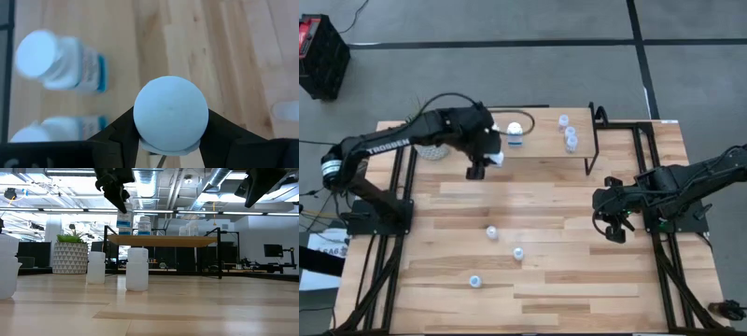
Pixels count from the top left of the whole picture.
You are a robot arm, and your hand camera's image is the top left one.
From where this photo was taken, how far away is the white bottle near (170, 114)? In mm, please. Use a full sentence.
The white bottle near (170, 114) has a depth from the camera of 79 millimetres.

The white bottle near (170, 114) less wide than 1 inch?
no

